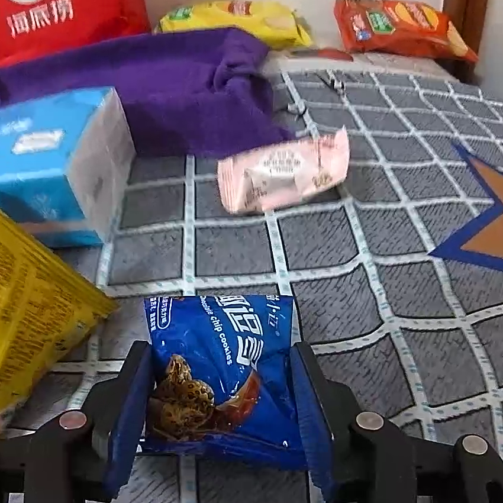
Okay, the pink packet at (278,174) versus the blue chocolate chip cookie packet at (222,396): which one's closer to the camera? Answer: blue chocolate chip cookie packet
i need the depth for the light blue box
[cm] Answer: 14.9
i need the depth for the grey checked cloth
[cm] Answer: 12.6
